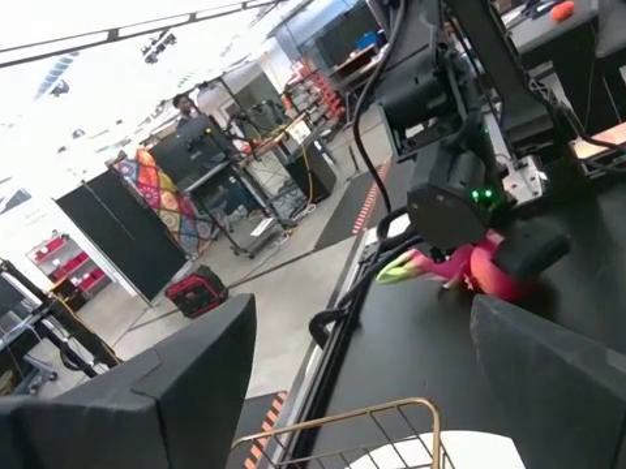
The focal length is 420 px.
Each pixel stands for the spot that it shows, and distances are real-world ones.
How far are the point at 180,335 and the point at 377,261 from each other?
2.372 ft

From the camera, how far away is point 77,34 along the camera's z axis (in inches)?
129.63

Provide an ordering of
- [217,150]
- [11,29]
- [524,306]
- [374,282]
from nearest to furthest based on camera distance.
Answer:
[524,306]
[374,282]
[11,29]
[217,150]

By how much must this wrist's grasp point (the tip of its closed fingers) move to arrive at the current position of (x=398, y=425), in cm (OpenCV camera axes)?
(8.1, 19.1, 35.1)

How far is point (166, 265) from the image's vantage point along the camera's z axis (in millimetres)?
4836

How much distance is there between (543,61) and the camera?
2.902 feet

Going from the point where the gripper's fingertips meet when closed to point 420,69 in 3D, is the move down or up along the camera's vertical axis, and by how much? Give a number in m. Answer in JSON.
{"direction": "up", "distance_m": 0.156}

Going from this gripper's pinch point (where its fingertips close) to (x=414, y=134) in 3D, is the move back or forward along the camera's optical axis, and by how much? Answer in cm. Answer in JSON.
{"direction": "forward", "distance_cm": 26.4}

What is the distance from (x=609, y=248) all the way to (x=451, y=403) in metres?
0.260

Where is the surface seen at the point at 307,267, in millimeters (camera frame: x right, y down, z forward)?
(-43, 255, 3250)

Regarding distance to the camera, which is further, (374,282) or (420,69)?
(374,282)

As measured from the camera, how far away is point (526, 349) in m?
0.080

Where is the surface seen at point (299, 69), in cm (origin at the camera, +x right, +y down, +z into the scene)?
(-16.2, -198.8, 510.5)

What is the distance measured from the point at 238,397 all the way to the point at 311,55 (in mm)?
5498

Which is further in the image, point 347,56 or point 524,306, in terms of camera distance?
point 347,56

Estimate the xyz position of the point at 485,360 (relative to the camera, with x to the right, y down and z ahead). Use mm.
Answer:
(40, 29, 96)

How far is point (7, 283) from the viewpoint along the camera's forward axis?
2.705 meters

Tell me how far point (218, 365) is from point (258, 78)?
5250mm

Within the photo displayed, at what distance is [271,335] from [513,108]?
2342 millimetres

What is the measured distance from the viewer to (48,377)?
3.256 metres

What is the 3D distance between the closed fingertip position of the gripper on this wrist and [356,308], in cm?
62.0

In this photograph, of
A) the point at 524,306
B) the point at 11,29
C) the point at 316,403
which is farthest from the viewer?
the point at 11,29

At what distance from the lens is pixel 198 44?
497.6 centimetres

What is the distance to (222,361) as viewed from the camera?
8.1 centimetres

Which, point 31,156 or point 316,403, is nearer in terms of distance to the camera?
point 316,403

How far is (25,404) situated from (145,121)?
5.385 metres

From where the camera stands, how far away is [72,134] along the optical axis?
445.5 centimetres
